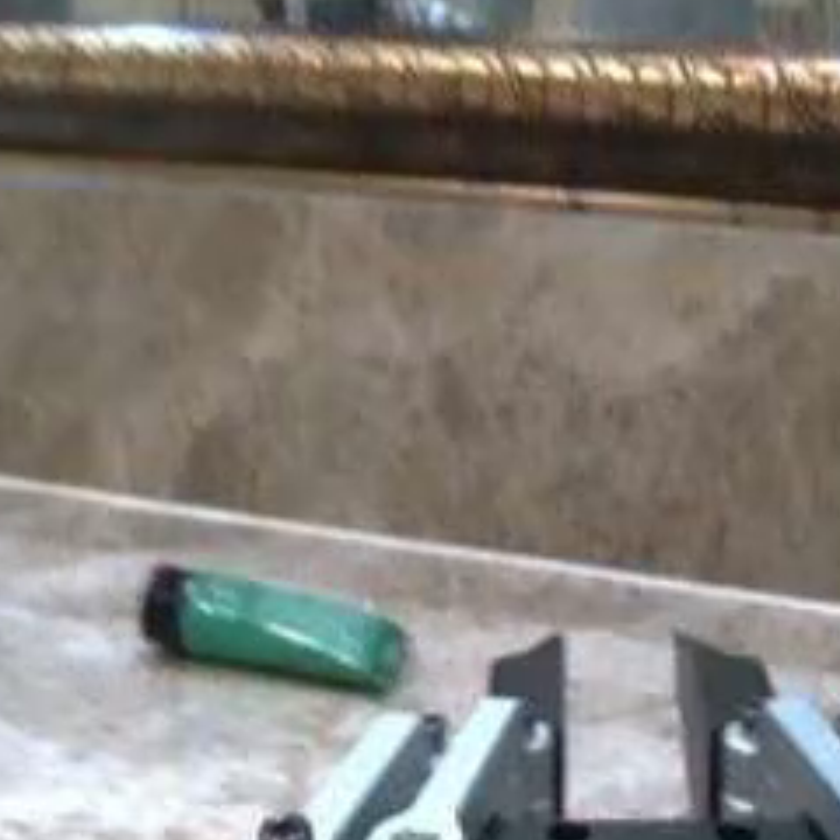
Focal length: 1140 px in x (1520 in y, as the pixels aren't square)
Input: Please estimate the real-world length of the green packet, taking its longest visible dimension. (Unit: millimeters)
Output: I'd say 102 mm.
